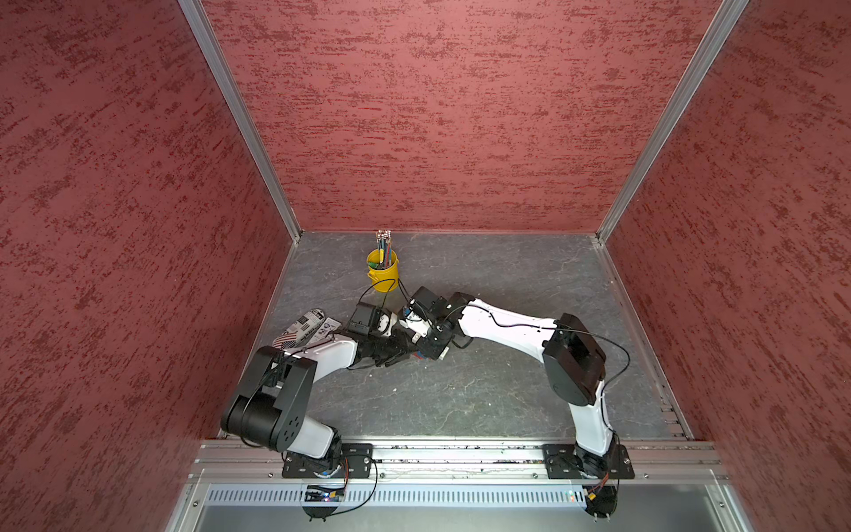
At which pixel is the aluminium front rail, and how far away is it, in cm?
(399, 463), 76.8 cm
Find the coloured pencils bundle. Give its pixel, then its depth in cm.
(384, 243), 97.7 cm
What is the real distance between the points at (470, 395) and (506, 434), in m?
0.127
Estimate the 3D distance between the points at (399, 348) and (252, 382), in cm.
38.4
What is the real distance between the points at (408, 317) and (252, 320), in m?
0.532
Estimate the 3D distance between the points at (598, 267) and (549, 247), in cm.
18.1
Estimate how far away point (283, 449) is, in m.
0.447
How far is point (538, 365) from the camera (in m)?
0.914
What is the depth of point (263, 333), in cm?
102.3
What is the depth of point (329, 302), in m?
1.041
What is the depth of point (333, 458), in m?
0.665
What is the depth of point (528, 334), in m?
0.535
